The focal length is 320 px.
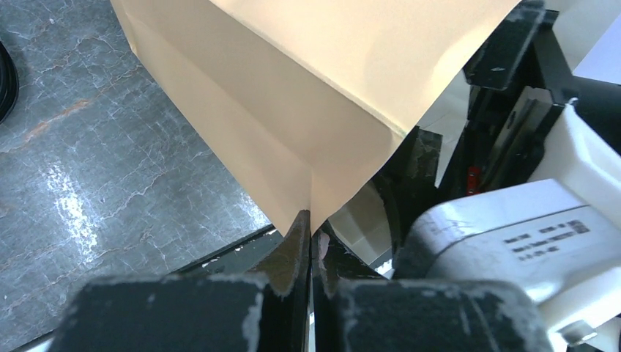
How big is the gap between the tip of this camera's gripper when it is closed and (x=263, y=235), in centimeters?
20.9

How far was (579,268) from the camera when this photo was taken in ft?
0.190

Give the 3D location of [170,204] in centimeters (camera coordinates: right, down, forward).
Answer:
(-13.6, 2.6, 29.6)

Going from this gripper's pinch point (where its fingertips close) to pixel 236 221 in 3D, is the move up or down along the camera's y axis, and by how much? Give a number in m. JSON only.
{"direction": "down", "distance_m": 0.027}

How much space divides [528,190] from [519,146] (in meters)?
0.032

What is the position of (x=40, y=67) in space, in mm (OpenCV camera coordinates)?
(-214, -86, 244)

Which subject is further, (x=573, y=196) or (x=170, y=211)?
(x=170, y=211)

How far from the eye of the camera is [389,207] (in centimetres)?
17.1

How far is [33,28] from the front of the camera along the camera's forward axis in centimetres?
24.1

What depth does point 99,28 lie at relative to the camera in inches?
10.32

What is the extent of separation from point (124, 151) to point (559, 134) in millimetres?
302

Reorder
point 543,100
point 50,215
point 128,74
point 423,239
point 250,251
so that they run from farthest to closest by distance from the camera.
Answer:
1. point 250,251
2. point 128,74
3. point 50,215
4. point 543,100
5. point 423,239

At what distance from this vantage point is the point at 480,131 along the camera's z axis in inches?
5.50

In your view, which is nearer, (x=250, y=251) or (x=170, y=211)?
(x=170, y=211)

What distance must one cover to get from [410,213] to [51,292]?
288 millimetres

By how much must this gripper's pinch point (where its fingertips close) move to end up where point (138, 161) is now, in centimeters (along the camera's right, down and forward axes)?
(-15.6, -3.2, 13.2)

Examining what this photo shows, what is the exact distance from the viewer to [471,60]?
0.274 ft

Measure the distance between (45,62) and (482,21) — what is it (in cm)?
30.8

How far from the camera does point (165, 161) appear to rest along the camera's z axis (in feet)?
0.960

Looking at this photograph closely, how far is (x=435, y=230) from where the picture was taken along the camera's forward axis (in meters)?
0.065

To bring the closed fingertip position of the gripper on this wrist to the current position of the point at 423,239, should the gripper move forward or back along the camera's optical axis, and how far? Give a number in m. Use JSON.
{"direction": "back", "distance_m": 0.082}

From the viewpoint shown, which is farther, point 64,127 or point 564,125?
point 64,127

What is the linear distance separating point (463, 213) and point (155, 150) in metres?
0.286

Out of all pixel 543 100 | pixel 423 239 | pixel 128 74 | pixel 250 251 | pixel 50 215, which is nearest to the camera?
pixel 423 239

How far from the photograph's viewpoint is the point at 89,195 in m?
0.264

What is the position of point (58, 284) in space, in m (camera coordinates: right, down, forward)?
(-0.210, 0.087, 0.255)

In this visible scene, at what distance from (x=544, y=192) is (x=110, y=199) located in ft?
0.999
